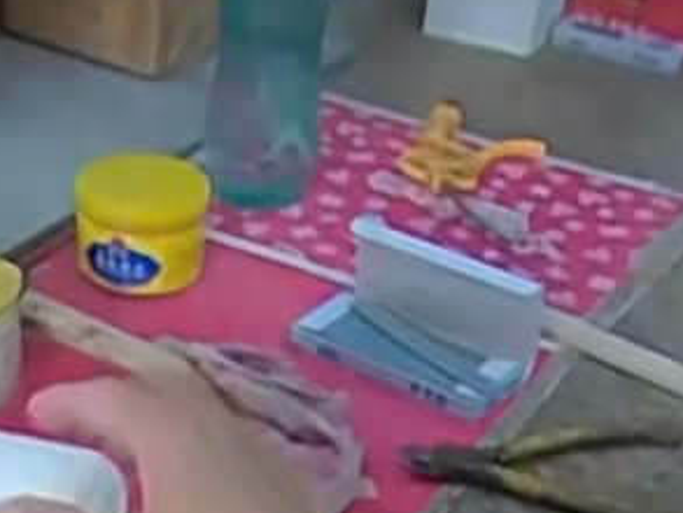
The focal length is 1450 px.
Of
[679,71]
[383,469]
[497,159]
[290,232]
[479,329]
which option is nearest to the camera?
[383,469]

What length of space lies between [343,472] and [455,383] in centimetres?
13.5

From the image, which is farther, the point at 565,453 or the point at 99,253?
the point at 99,253

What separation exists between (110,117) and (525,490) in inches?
17.91

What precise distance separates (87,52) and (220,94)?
0.242 metres

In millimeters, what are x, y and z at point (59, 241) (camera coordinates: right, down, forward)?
(-175, -9, 901)

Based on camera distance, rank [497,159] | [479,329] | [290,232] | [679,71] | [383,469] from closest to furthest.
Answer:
[383,469], [479,329], [290,232], [497,159], [679,71]

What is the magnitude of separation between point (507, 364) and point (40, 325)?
257 millimetres

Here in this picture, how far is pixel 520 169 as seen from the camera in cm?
109.7

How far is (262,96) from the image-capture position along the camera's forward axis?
1.047 m

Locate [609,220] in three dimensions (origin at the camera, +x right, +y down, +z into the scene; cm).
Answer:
(19.1, -2.6, 103.2)

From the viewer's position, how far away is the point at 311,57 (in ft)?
3.423

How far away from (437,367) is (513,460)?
78 millimetres

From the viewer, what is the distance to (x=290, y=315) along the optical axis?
0.855 m

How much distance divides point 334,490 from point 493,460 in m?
0.107

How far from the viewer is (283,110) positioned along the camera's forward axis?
1.058 meters

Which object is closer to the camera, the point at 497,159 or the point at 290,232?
the point at 290,232

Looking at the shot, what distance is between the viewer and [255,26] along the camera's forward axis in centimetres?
102.5

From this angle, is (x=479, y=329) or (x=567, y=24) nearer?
(x=479, y=329)

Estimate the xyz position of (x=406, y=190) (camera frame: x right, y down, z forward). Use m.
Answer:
(0.048, -0.049, 1.063)

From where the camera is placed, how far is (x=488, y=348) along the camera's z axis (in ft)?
2.731

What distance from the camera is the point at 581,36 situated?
56.15 inches

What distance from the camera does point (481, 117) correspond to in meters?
1.552
